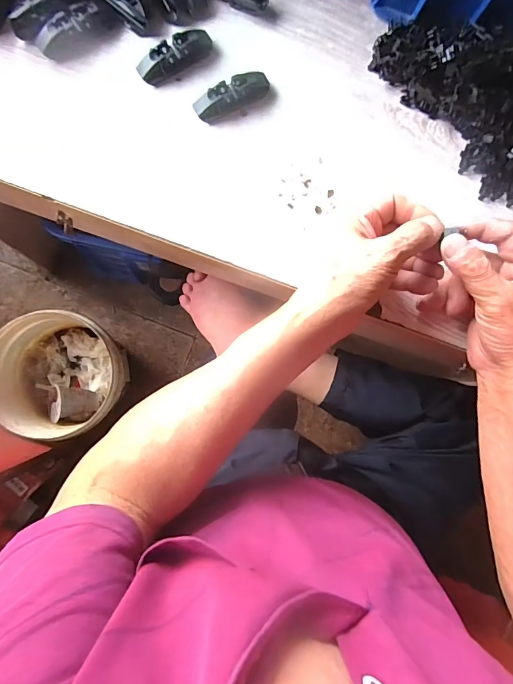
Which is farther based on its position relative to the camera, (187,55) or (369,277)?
(187,55)

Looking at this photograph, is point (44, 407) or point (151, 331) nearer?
point (44, 407)

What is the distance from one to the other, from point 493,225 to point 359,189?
0.409ft

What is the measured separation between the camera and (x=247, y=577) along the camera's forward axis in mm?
244

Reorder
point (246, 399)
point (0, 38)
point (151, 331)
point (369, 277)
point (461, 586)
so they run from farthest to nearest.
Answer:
point (151, 331)
point (461, 586)
point (0, 38)
point (246, 399)
point (369, 277)

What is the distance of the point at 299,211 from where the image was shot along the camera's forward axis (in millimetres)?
371

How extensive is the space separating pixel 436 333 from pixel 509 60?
0.800 ft

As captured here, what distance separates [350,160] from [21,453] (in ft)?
2.620

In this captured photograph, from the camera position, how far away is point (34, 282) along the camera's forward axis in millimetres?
1081

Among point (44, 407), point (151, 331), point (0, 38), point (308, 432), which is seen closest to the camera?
point (0, 38)

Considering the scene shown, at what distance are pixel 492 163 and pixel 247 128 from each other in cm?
23.5

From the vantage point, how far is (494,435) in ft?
1.074

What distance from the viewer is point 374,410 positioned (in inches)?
21.63

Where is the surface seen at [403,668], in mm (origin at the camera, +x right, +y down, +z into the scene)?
(77, 173, 214)

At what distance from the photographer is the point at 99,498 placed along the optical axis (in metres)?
0.297

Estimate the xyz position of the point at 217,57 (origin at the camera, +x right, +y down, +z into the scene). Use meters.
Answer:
(-0.036, -0.262, 0.373)

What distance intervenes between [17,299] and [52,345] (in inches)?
8.35

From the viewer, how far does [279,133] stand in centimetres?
37.5

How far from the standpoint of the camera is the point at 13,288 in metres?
1.084

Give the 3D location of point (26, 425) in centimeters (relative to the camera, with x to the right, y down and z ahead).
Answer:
(-49.7, 18.0, 87.5)

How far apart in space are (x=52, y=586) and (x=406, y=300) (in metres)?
0.340

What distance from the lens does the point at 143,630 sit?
21.7 centimetres

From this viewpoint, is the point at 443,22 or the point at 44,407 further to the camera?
the point at 44,407
